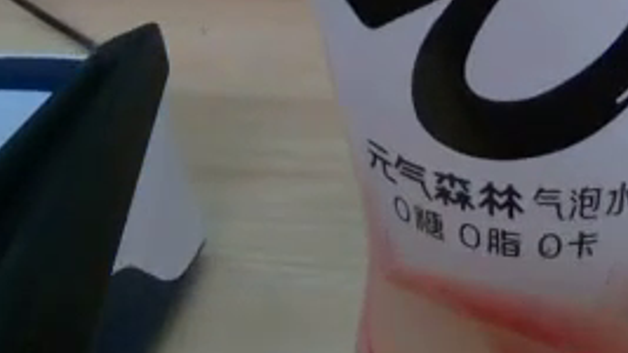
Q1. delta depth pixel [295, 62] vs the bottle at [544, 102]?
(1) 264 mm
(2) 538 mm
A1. (1)

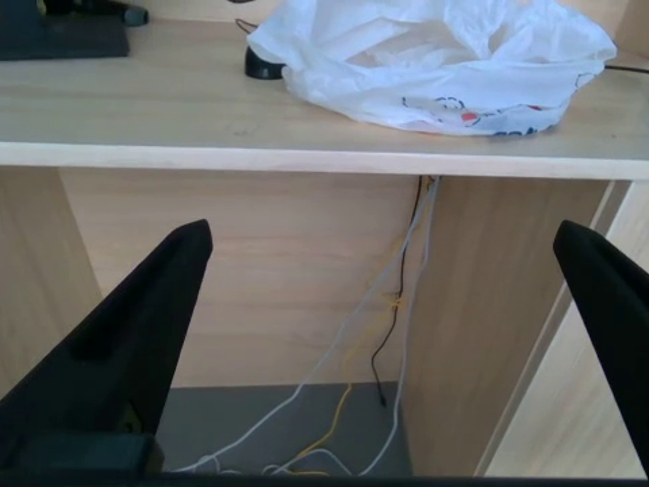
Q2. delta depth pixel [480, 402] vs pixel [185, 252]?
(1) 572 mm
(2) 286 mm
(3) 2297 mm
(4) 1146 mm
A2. (1)

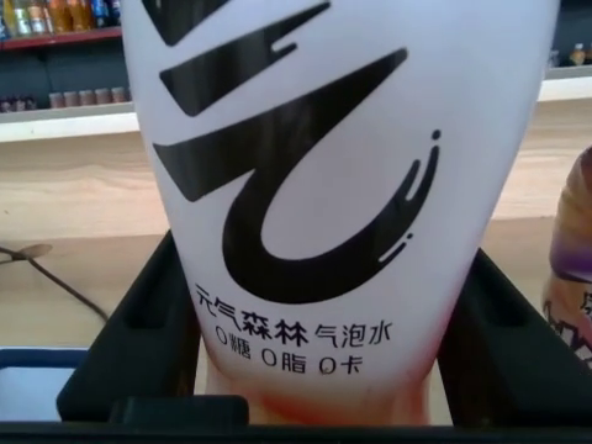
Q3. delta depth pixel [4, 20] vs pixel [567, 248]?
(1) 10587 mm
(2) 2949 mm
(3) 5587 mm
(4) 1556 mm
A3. (4)

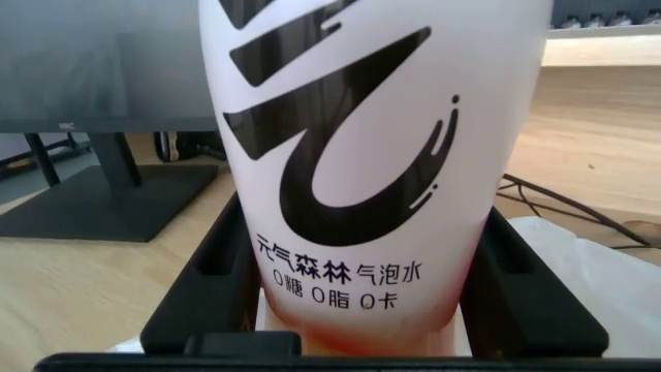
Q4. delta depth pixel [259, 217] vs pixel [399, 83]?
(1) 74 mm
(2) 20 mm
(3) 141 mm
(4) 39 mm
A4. (2)

